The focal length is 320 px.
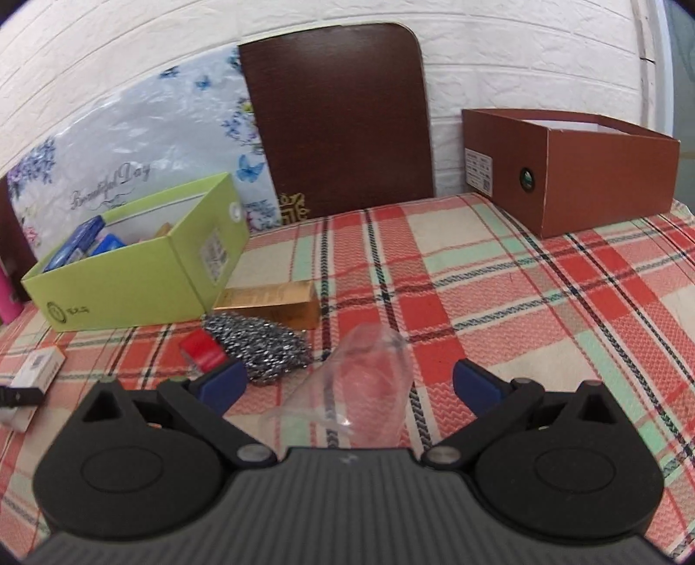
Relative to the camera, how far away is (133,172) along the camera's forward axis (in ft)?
1.139

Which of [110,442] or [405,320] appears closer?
[110,442]

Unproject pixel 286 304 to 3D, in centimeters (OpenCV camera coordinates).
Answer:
(-4.6, 1.6, 23.2)

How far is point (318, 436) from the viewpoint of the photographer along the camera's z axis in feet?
0.556

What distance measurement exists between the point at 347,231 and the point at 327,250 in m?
0.038

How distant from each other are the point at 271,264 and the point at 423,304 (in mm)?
164

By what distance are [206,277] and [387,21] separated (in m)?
0.367

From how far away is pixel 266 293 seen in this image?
24.3 centimetres

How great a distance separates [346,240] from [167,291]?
0.602 feet

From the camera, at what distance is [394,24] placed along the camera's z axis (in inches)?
11.52

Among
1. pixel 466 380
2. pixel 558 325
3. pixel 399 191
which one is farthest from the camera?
pixel 399 191

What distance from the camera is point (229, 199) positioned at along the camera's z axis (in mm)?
338

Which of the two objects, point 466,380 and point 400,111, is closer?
point 466,380

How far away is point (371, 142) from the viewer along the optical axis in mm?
370

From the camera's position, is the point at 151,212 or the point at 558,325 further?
the point at 151,212

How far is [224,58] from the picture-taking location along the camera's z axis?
29.3 cm

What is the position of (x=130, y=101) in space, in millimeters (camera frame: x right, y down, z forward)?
(-282, -235, 296)

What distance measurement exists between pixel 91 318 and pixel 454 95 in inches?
20.58

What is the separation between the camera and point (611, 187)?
0.249 meters

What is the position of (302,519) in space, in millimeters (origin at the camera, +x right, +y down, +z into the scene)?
(-7, 37, 40)

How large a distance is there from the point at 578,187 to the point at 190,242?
36.2cm

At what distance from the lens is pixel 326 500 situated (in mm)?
45

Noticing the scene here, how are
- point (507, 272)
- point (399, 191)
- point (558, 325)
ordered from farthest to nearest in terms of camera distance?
point (399, 191) → point (507, 272) → point (558, 325)
